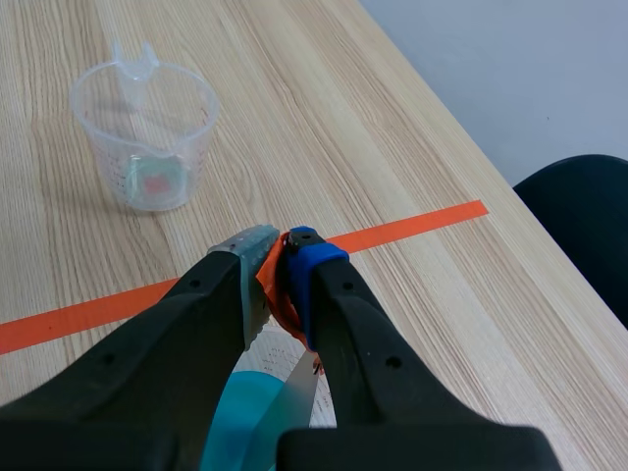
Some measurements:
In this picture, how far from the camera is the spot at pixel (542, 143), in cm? About 98.1 cm from the camera.
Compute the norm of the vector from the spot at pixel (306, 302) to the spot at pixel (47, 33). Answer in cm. Looks like 45.8 cm.
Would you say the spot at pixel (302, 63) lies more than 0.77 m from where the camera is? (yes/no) No
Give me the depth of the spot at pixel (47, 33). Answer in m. Roughly 0.391 m.
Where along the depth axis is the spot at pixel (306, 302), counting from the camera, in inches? It's roughly 4.1 in from the lens.
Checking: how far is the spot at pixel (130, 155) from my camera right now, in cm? Its depth is about 24.1 cm.
